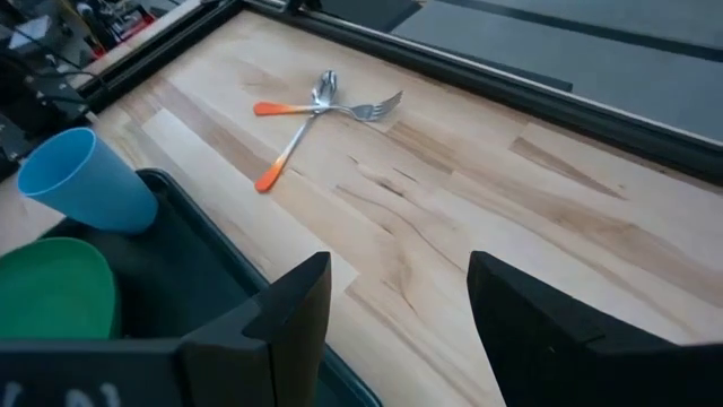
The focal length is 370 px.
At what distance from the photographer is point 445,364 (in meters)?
0.26

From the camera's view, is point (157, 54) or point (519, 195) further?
point (157, 54)

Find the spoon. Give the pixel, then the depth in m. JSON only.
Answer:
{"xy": [296, 133], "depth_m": 0.431}

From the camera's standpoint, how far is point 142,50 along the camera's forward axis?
618mm

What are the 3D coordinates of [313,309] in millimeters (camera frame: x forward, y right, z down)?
(89, -13, 25)

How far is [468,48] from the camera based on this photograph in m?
1.74

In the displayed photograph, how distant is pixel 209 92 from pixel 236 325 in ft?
1.77

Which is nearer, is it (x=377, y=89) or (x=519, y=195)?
(x=519, y=195)

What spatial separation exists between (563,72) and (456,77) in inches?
54.25

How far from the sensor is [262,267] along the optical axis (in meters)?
0.34

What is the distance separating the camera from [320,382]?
0.27 metres

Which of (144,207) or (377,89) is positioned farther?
(377,89)

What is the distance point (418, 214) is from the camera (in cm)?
33.4

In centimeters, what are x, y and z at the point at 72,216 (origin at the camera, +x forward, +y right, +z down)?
(34.7, -27.8, 0.9)

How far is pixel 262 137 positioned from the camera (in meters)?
0.44

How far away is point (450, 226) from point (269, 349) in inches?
10.70

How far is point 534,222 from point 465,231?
0.183ft

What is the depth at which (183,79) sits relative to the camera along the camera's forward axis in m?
0.57

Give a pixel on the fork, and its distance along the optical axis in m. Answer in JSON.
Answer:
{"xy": [362, 111], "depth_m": 0.424}
